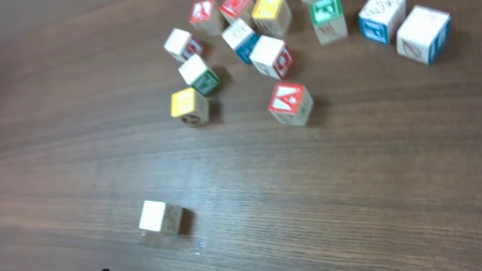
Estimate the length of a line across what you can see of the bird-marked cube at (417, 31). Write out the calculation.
Physical size: about 3.9 cm
Endpoints: (402, 25), (444, 41)
Size in the image = sqrt((444 - 402)^2 + (41 - 25)^2) = 45 px
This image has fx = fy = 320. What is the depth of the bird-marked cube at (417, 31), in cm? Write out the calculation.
Depth = focal length * physical size / size in the image = 320 * 3.9 / 45 = 27.7 cm
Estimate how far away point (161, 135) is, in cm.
39.9
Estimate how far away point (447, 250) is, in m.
0.241
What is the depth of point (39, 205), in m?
0.462
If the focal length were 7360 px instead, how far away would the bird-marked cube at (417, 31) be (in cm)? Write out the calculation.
Depth = focal length * physical size / size in the image = 7360 * 3.9 / 45 = 637.9 cm
